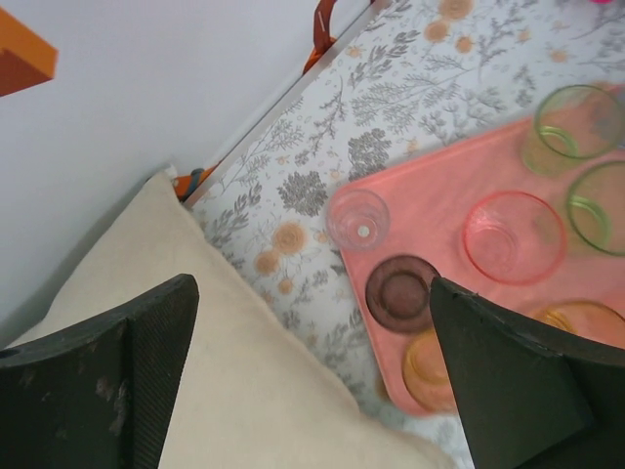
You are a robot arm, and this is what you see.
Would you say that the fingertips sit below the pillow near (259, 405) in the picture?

No.

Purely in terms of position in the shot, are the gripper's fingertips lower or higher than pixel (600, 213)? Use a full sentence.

The gripper's fingertips are lower in the shot.

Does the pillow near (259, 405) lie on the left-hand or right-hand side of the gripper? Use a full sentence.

To bring the tool in line with the pillow near (259, 405), nudge it left.

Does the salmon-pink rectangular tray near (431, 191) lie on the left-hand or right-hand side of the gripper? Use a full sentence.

To bring the tool in line with the salmon-pink rectangular tray near (431, 191), nudge it right.

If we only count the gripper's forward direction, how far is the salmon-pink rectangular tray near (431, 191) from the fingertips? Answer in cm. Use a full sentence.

The forward offset of the salmon-pink rectangular tray near (431, 191) from the gripper's fingertips along the gripper's axis is 24.4 cm.

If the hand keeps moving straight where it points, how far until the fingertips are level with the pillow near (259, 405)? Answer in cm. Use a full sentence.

To be level with the pillow near (259, 405), the gripper must still advance 1.2 cm.

